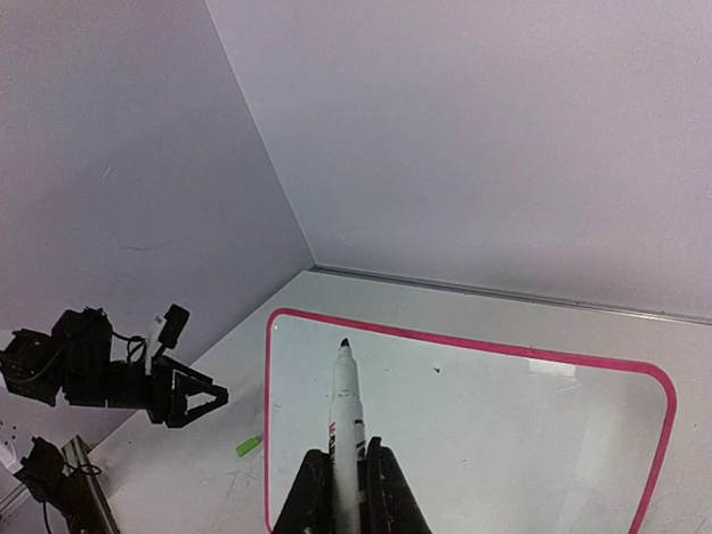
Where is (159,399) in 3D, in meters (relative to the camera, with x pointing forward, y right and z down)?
(0.408, -0.233, 0.158)

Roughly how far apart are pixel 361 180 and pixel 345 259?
26.3 centimetres

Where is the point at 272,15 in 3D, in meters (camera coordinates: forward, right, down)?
(0.671, -0.167, -0.510)

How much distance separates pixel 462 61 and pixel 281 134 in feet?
1.636

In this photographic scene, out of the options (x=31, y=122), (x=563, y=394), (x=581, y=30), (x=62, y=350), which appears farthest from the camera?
(x=31, y=122)

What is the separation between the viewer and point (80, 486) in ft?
1.632

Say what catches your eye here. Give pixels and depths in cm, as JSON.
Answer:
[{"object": "uncapped marker", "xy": [346, 410], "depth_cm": 10.6}, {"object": "whiteboard", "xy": [480, 439], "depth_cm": 24.1}]

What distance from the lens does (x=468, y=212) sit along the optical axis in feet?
2.227

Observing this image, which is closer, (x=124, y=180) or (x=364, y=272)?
(x=124, y=180)

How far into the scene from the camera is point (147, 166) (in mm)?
737

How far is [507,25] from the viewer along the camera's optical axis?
0.435m

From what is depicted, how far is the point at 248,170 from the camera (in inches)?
36.43

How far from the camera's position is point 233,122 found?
879 millimetres

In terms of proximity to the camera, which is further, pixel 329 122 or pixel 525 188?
pixel 329 122

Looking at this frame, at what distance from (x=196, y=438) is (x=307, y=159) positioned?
0.635 meters

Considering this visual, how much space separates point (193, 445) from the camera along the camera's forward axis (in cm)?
58.8

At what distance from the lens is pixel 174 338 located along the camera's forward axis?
17.60 inches

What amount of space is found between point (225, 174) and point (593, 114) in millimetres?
772
